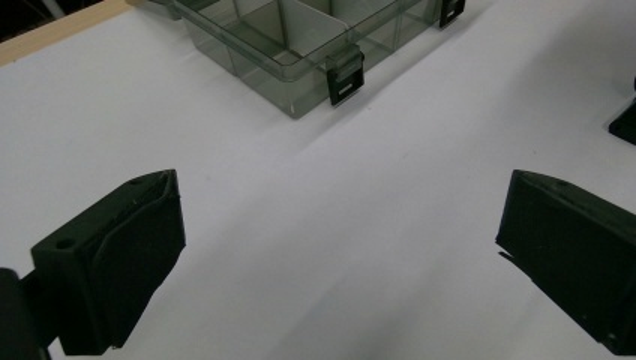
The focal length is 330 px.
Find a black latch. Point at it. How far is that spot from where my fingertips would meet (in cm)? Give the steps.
Where the fingertips would meet: pixel (347, 185), depth: about 11.2 cm
Black latch: pixel (345, 69), depth: about 19.3 cm
Ahead = object depth - fingertip depth = 19.3 - 11.2 = 8.1 cm
Right of the fingertips: about 0.7 cm
Down from the fingertips: about -6.7 cm
Total distance = sqrt(ahead^2 + right^2 + down^2) = sqrt(8.1^2 + 0.7^2 + (-6.7)^2) = 10.5 cm
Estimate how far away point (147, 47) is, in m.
0.271
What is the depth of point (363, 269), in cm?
14.9
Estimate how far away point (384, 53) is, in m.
0.231
